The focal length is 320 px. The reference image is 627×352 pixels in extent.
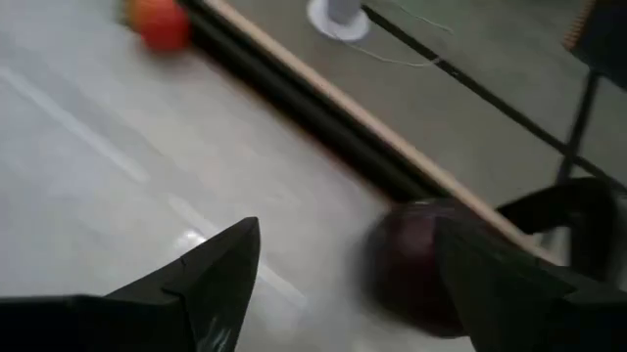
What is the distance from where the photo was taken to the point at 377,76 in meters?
1.47

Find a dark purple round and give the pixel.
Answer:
(416, 264)

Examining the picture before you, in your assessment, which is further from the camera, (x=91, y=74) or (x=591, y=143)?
(x=591, y=143)

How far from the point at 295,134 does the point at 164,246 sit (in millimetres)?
98

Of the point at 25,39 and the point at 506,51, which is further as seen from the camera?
the point at 506,51

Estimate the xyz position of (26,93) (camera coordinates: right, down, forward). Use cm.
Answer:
(-15.8, -4.7, 17.2)

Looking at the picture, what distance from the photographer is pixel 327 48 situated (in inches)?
58.22

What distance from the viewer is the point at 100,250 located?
149 millimetres

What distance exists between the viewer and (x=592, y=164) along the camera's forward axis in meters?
1.54

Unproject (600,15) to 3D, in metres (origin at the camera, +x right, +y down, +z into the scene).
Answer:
(1.919, -1.117, 2.139)

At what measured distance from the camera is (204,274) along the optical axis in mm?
67

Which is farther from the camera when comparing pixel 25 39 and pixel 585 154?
pixel 585 154

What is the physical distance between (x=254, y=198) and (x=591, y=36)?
2.71 m

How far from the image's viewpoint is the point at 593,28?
204.6 centimetres

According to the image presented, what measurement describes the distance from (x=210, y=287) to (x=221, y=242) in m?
0.02

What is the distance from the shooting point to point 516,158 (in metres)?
1.45

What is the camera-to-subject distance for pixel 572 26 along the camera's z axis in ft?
6.64

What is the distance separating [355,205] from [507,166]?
4.881 feet
